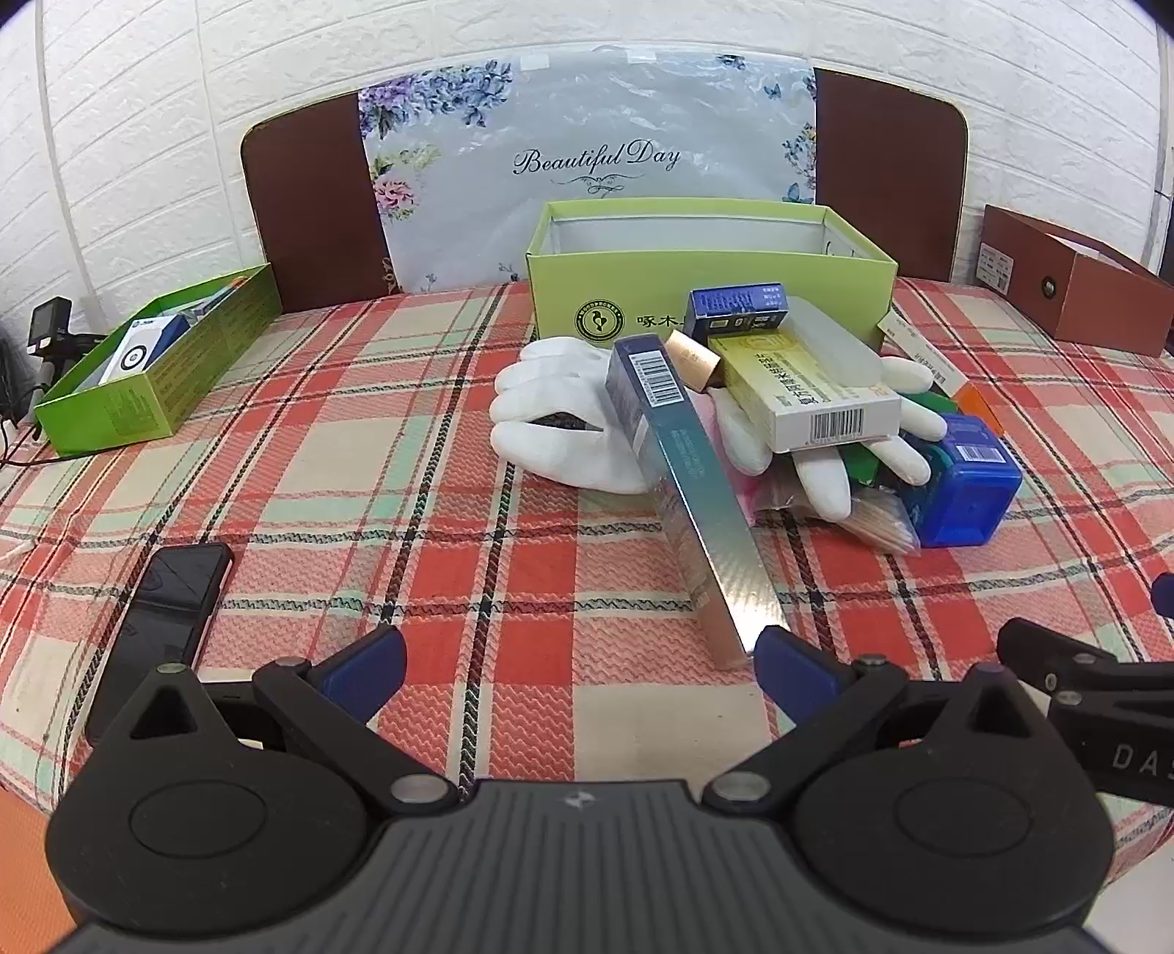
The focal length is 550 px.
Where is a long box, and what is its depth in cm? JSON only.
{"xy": [698, 507], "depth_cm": 20.5}
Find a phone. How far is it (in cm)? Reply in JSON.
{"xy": [173, 610], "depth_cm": 24.5}
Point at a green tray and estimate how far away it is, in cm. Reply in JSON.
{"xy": [155, 360], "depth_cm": 36.2}
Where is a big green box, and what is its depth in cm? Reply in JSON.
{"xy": [705, 272], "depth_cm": 36.1}
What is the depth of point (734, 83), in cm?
42.1
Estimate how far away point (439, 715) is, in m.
0.206
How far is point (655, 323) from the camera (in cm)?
39.0
